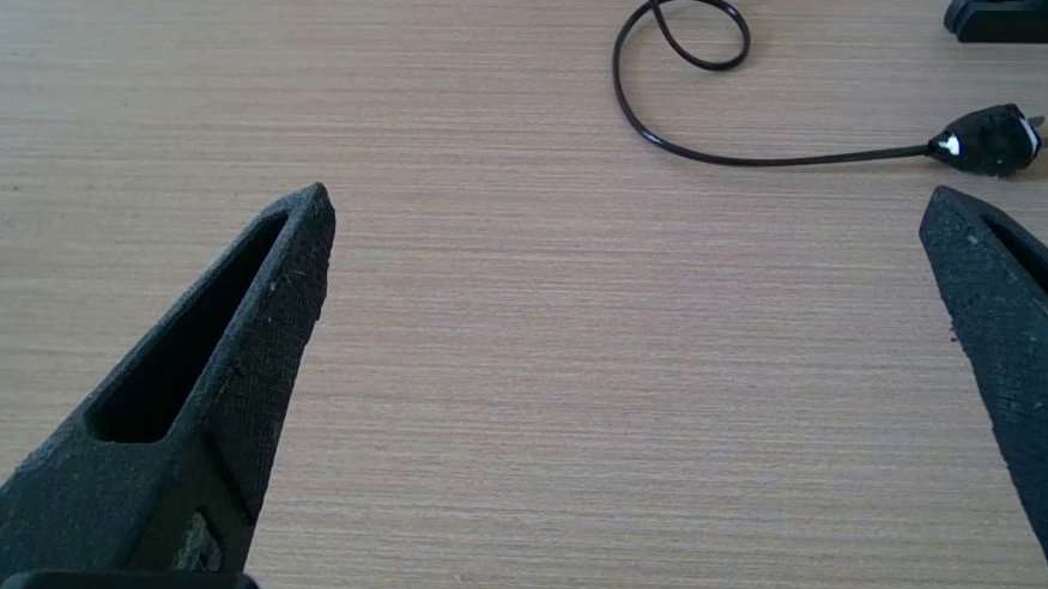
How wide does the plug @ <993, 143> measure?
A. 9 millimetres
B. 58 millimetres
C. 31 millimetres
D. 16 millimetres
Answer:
C
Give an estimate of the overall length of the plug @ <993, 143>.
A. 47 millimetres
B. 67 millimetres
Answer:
A
